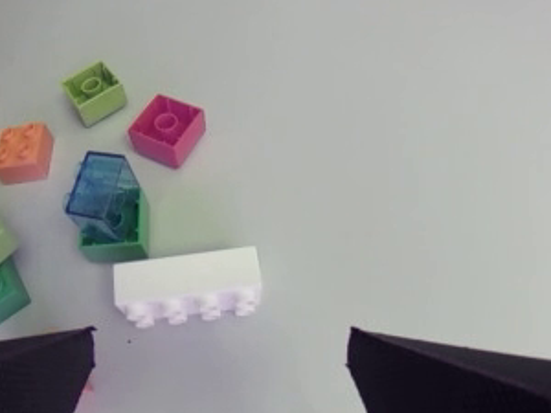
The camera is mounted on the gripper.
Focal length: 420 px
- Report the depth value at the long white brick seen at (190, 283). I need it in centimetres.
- 17.4 cm
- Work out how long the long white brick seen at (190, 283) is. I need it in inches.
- 2.5 in
